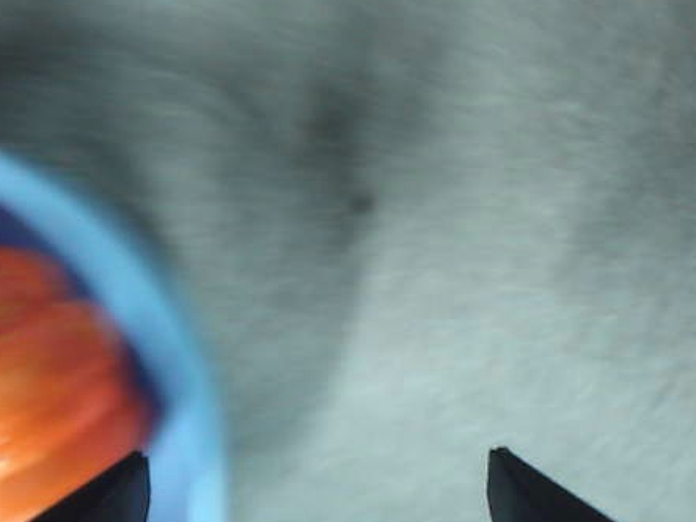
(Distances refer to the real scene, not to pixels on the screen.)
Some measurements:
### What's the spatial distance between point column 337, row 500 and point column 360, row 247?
approximately 7.0 cm

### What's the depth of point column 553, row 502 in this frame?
approximately 9.8 cm

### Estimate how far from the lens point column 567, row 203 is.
approximately 16.6 cm

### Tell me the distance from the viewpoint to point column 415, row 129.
approximately 16.5 cm

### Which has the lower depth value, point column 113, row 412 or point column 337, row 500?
point column 113, row 412

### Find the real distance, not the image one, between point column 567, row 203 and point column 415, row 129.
approximately 3.9 cm

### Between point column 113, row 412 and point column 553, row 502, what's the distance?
approximately 9.4 cm

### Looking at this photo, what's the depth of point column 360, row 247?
approximately 17.2 cm

